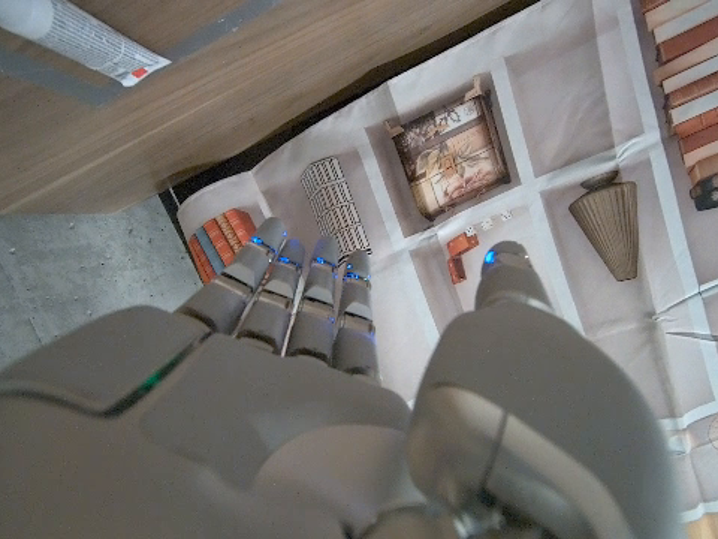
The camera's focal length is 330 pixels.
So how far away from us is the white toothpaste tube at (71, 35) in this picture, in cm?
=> 17.4 centimeters
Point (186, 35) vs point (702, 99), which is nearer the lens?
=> point (186, 35)
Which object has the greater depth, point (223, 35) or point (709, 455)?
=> point (709, 455)
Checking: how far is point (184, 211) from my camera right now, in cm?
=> 46.2 centimeters
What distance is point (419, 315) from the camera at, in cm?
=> 46.3 centimeters
